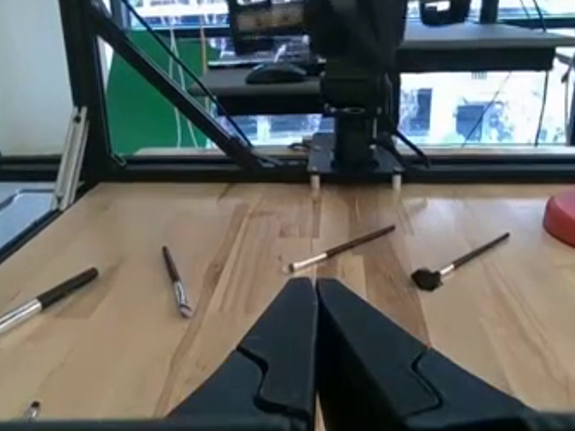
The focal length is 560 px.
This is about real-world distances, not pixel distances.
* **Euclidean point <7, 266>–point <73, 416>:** 25.3 centimetres.
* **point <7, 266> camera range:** 54.3 centimetres.
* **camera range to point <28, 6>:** 297.3 centimetres.
